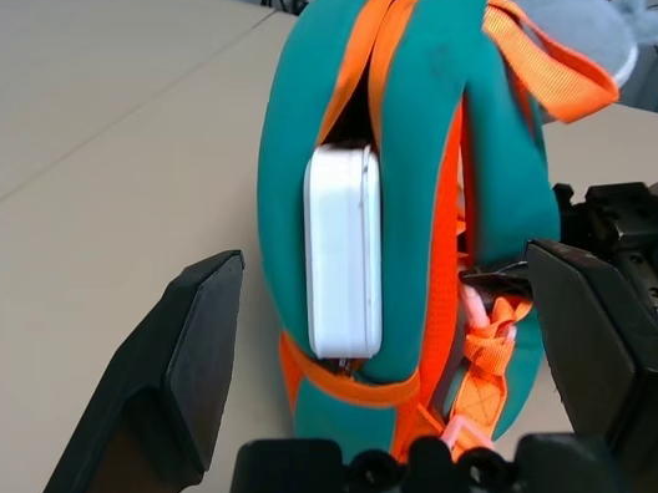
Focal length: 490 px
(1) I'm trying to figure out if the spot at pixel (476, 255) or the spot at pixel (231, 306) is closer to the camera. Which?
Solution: the spot at pixel (231, 306)
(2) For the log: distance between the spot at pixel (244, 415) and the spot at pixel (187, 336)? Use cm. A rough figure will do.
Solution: 25cm
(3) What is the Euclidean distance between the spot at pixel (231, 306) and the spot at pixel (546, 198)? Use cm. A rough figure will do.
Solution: 18cm
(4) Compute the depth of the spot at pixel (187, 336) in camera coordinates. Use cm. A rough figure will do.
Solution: 9cm
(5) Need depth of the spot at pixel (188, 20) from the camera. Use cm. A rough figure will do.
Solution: 71cm
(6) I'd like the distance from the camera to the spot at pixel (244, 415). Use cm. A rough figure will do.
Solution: 32cm
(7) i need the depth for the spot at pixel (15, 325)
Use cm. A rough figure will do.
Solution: 34cm
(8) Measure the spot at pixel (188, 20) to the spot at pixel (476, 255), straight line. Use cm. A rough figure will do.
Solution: 63cm
